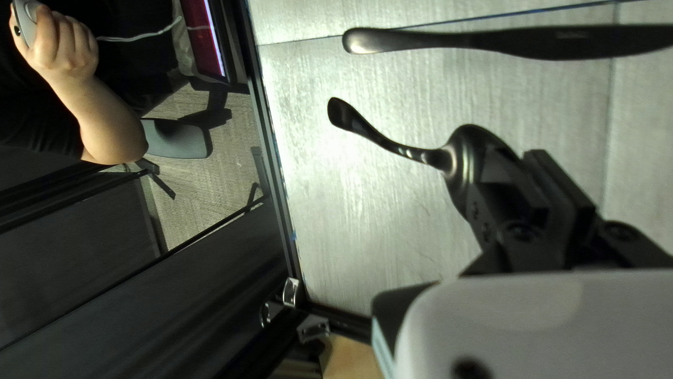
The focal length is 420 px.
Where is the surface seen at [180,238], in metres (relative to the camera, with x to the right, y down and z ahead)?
(-0.881, 0.279, 2.420)

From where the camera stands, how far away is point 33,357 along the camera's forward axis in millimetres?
1055

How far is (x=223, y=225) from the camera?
1.644 meters

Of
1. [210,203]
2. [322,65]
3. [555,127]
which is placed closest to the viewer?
[555,127]

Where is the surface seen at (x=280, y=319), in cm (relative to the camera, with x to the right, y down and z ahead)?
(-6.9, 15.8, 52.1)

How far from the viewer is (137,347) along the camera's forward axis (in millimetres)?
1084

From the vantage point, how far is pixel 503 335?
2.85 inches

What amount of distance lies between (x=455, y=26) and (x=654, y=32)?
12.5cm

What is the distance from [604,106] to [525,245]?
22.7 centimetres

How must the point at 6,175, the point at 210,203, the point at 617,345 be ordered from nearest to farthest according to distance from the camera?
1. the point at 617,345
2. the point at 6,175
3. the point at 210,203

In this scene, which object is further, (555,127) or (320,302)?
(320,302)

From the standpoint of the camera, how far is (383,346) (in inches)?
3.77

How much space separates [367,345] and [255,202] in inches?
51.03

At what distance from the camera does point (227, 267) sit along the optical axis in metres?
1.378

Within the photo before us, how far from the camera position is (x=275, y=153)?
471mm

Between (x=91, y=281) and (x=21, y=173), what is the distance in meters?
0.638

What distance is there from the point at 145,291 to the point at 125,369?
0.311 metres

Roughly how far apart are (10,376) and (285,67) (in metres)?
1.077

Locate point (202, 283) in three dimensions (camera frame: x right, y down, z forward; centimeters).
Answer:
(-41.1, 28.9, 131.2)

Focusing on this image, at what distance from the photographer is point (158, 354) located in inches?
41.70

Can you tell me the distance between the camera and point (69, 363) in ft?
3.410

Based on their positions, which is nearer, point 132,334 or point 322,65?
point 322,65

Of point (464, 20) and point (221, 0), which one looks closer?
point (464, 20)
